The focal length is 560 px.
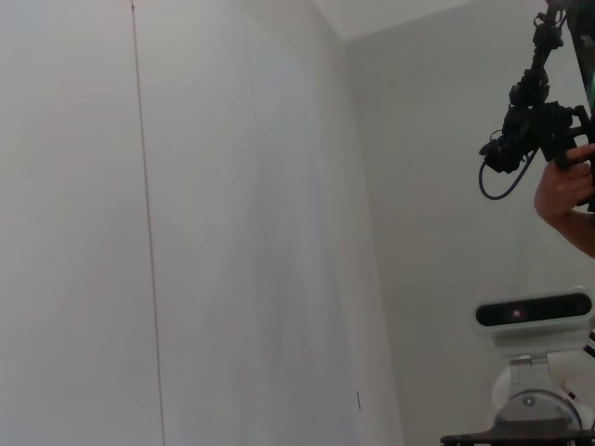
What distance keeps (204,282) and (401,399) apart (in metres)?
0.970

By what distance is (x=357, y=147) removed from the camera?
173.1 centimetres

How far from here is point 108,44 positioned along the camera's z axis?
28.22 inches

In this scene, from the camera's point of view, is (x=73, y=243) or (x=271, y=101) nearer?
(x=73, y=243)

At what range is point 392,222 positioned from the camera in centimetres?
168.4

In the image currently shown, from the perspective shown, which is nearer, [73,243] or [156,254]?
[73,243]

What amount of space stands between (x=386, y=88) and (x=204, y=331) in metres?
1.217

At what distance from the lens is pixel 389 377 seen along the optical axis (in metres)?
1.555

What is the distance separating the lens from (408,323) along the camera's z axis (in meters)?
1.611

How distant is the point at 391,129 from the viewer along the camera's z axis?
5.713ft

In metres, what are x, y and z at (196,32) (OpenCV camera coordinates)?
(-0.156, -0.317, 0.937)

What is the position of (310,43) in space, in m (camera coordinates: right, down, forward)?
(0.052, -0.484, 1.507)

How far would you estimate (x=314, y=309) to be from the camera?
1164 mm

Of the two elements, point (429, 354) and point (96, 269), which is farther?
point (429, 354)

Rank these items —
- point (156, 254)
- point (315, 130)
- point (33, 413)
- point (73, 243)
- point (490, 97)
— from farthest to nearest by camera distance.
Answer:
point (490, 97) → point (315, 130) → point (156, 254) → point (73, 243) → point (33, 413)

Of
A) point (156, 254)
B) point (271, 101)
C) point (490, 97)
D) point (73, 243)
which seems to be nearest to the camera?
point (73, 243)

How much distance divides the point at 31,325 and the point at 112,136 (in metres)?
0.258

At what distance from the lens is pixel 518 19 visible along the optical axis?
5.464 ft

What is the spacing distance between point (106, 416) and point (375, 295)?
109.3 centimetres

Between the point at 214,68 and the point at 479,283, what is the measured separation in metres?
0.979

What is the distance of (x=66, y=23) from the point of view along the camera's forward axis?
2.147ft

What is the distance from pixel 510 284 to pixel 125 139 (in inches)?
46.47

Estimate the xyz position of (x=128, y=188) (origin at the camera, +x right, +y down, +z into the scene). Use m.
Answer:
(-0.199, -0.046, 0.697)
